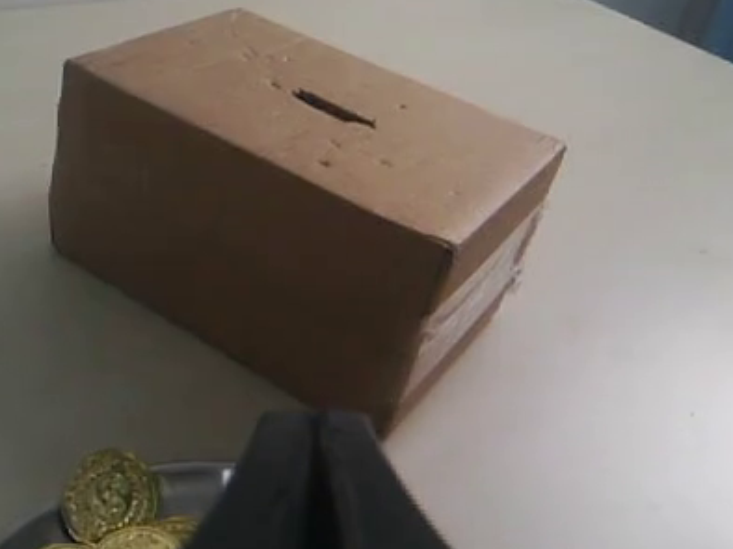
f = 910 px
### From where this photo was taken, how far away is the point at x=227, y=233?
(A) 0.653 m
(B) 1.126 m
(C) 0.379 m
C

### What's the camera depth reading for the point at x=443, y=121?
(A) 0.420 m
(B) 1.870 m
(C) 0.887 m
(D) 3.943 m
A

### Compute the depth of the point at x=663, y=66 in camera coordinates.
(A) 0.883 m
(B) 0.200 m
(C) 0.421 m
A

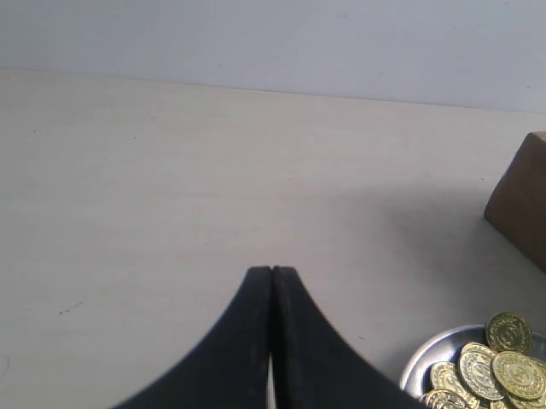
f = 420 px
### From where this photo was taken, how far away is the point at x=220, y=102?
(A) 1.044 m
(B) 0.220 m
(C) 0.622 m
(D) 0.370 m
C

### What's the camera depth reading for the point at x=426, y=52?
(A) 0.275 m
(B) 0.179 m
(C) 0.422 m
(D) 0.649 m
D

### Compute the depth of the point at x=262, y=338 in camera coordinates.
(A) 0.081 m
(B) 0.190 m
(C) 0.291 m
(D) 0.124 m
A

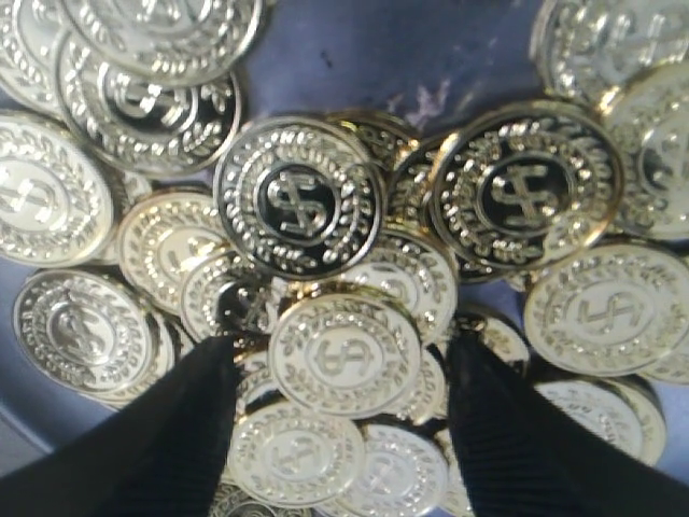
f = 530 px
### From where this photo was taken, how far away is the point at x=169, y=121?
(A) 0.101 m
(B) 0.313 m
(C) 0.551 m
(D) 0.177 m
A

### What's the camera depth reading for the point at x=304, y=345?
(A) 0.040 m
(B) 0.122 m
(C) 0.023 m
(D) 0.070 m
B

### Compute the depth of the point at x=431, y=197 in camera coordinates.
(A) 0.103 m
(B) 0.056 m
A

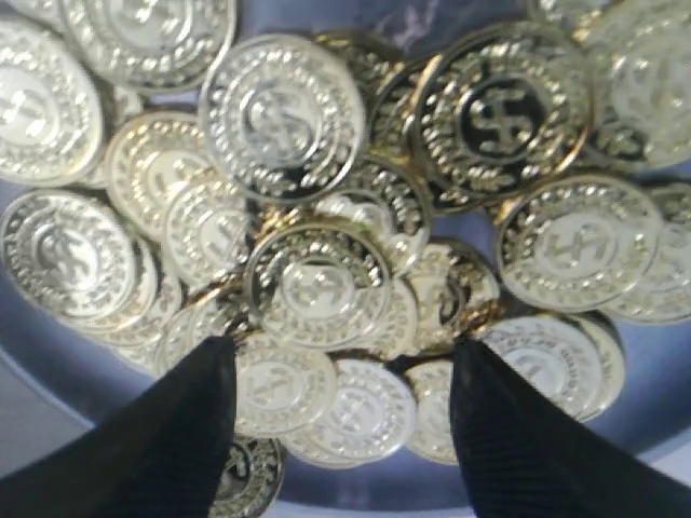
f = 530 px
### From where this photo was taken, how far away is the point at x=579, y=218?
(A) 0.075 m
(B) 0.113 m
B

### What's the camera depth reading for the point at x=486, y=58?
(A) 0.146 m
(B) 0.099 m
B

### Compute the depth of the point at x=631, y=439 in camera coordinates.
(A) 0.088 m
(B) 0.058 m
(C) 0.206 m
(D) 0.135 m
D

